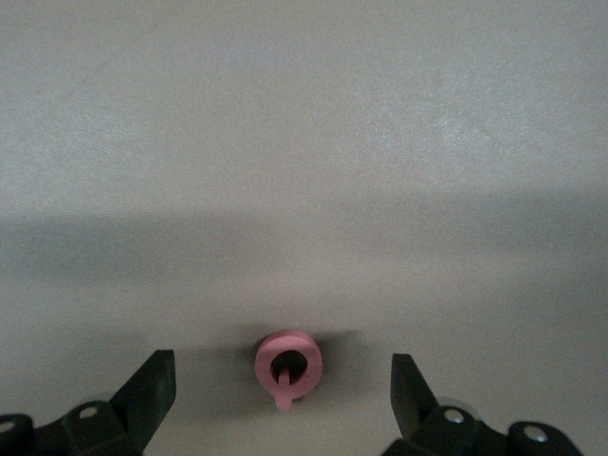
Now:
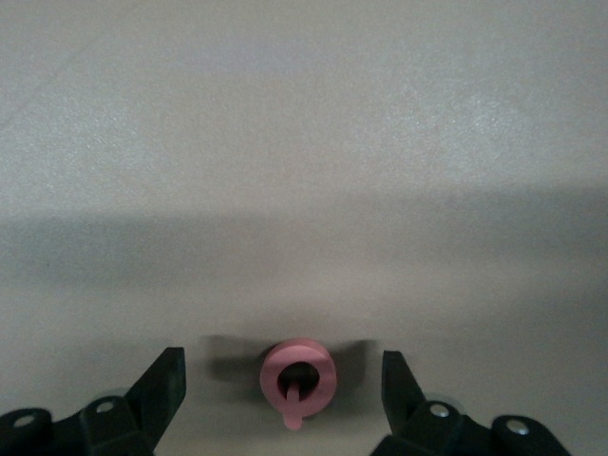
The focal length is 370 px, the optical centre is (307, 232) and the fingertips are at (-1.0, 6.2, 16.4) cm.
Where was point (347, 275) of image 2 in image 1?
[332, 274]
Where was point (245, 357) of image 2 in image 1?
[240, 346]
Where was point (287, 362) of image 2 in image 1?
[279, 351]
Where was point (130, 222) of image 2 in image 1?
[138, 227]
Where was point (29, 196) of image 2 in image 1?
[45, 203]
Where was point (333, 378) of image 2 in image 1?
[320, 364]
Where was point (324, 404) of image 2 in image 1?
[311, 387]
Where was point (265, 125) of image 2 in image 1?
[259, 142]
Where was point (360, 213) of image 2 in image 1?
[344, 219]
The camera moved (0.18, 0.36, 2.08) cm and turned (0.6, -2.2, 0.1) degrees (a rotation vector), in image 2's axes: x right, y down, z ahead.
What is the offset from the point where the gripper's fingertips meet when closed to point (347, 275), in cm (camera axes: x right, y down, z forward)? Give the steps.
Same point in image 1: (332, 274)
Lens distortion: small
Without the rotation = (332, 274) rotated by (-0.6, 2.2, -0.1) degrees = (346, 278)
Parallax in y = 278 - 275 = 3 px, too small to triangulate
Depth ≈ 15.8 cm
Right of the camera = (x - centre x) × depth / focal length = (347 - 307) × 15.8 / 370 = 1.7 cm
Down from the camera = (y - centre y) × depth / focal length = (275 - 232) × 15.8 / 370 = 1.8 cm
From the fingertips = (right, down, depth) - fingertips = (1.7, 1.8, 15.8) - (-1.0, 6.2, 16.4) = (2.7, -4.4, -0.6) cm
If I closed now, would that point be between the fingertips? no
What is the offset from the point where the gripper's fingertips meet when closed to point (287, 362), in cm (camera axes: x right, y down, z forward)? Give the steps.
Same point in image 1: (279, 351)
Lens distortion: small
Without the rotation = (279, 351) rotated by (-0.6, 2.2, -0.1) degrees = (293, 355)
Parallax in y = 355 - 362 = -7 px, too small to triangulate
Depth ≈ 15.4 cm
Right of the camera = (x - centre x) × depth / focal length = (287 - 307) × 15.4 / 370 = -0.8 cm
Down from the camera = (y - centre y) × depth / focal length = (362 - 232) × 15.4 / 370 = 5.4 cm
From the fingertips = (right, down, depth) - fingertips = (-0.8, 5.4, 15.4) - (-1.0, 6.2, 16.4) = (0.2, -0.8, -1.0) cm
If I closed now, would that point be between the fingertips? yes
